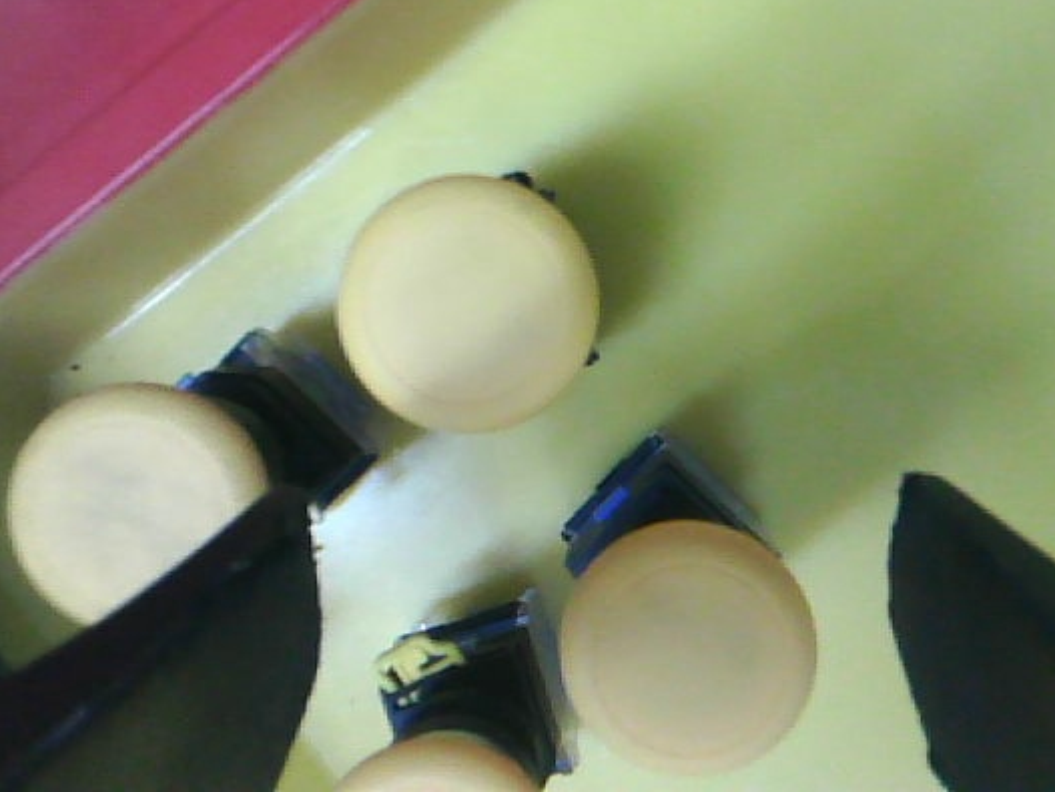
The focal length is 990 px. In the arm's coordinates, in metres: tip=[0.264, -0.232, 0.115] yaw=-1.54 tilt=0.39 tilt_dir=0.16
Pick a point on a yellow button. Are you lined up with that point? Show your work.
Yellow button: at (688, 626)
Going straight down, the gripper lands at: (642, 453)
Offset right in the picture ~ 0.007 m
Offset up in the picture ~ -0.017 m
Picture right, in the arm's axes = (cos(yaw), sin(yaw)) = (cos(-1.54), sin(-1.54)) = (0.031, -1.000)
Picture up, in the arm's axes = (-sin(yaw), cos(yaw)) = (1.000, 0.031)
Move = offset right * picture right + offset up * picture up = 0.007 * (0.031, -1.000) + (-0.017) * (1.000, 0.031) = (-0.017, -0.008) m
Goal = tip + move = (0.264, -0.232) + (-0.017, -0.008) = (0.247, -0.240) m
Length of the move = sqrt((-0.017)**2 + (-0.008)**2) = 0.019 m
Lined up (within 0.02 m)? 0.019 < 0.02, so yes
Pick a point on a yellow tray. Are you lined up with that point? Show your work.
Yellow tray: at (879, 109)
Going straight down, the gripper lands at: (642, 453)
Offset right in the picture ~ 0.052 m
Offset up in the picture ~ 0.072 m
Picture right, in the arm's axes = (cos(yaw), sin(yaw)) = (cos(-1.54), sin(-1.54)) = (0.031, -1.000)
Picture up, in the arm's axes = (-sin(yaw), cos(yaw)) = (1.000, 0.031)
Move = offset right * picture right + offset up * picture up = 0.052 * (0.031, -1.000) + 0.072 * (1.000, 0.031) = (0.074, -0.050) m
Goal = tip + move = (0.264, -0.232) + (0.074, -0.050) = (0.338, -0.282) m
Length of the move = sqrt(0.074**2 + (-0.050)**2) = 0.089 m
Lined up (within 0.02 m)? 0.089 >= 0.02, so no
